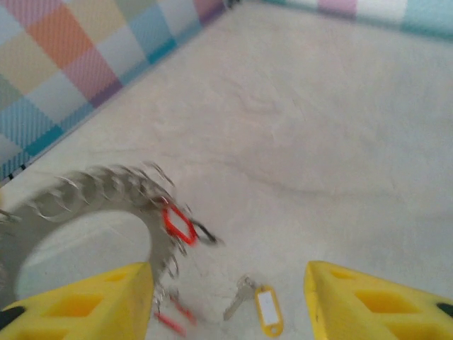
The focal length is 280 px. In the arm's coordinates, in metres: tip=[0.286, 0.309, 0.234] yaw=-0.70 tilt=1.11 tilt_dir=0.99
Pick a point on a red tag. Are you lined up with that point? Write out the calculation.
Red tag: pixel (178, 224)
Going straight down, the gripper lands: below the picture
Gap right in the picture ≈ -0.058 m
Gap up in the picture ≈ 0.065 m
Picture right, in the arm's axes = (cos(yaw), sin(yaw)) = (cos(-0.70), sin(-0.70)) = (0.765, -0.644)
Picture up, in the arm's axes = (-sin(yaw), cos(yaw)) = (0.644, 0.765)
Move = gap right · picture right + gap up · picture up = -0.058 · (0.765, -0.644) + 0.065 · (0.644, 0.765) = (-0.003, 0.087) m
New position = tip + move = (0.286, 0.309) + (-0.003, 0.087) = (0.283, 0.396) m
Length of the move = √((-0.003)² + 0.087²) = 0.087 m
Lined up (within 0.02 m)? 0.087 ≥ 0.02, so no
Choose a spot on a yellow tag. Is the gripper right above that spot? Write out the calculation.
Yellow tag: pixel (263, 306)
Going straight down, the gripper lands: below the picture
Gap right in the picture ≈ -0.018 m
Gap up in the picture ≈ 0.031 m
Picture right, in the arm's axes = (cos(yaw), sin(yaw)) = (cos(-0.70), sin(-0.70)) = (0.765, -0.644)
Picture up, in the arm's axes = (-sin(yaw), cos(yaw)) = (0.644, 0.765)
Move = gap right · picture right + gap up · picture up = -0.018 · (0.765, -0.644) + 0.031 · (0.644, 0.765) = (0.006, 0.035) m
New position = tip + move = (0.286, 0.309) + (0.006, 0.035) = (0.292, 0.344) m
Length of the move = √(0.006² + 0.035²) = 0.036 m
Lined up (within 0.02 m)? 0.036 ≥ 0.02, so no
